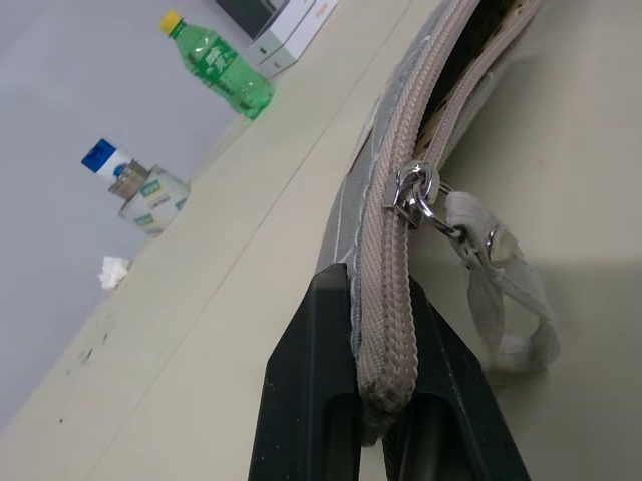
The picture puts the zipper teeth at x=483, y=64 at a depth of 0.105 m.
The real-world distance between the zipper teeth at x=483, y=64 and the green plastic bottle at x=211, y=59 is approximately 0.457 m.
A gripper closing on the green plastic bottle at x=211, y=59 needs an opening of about 0.055 m.
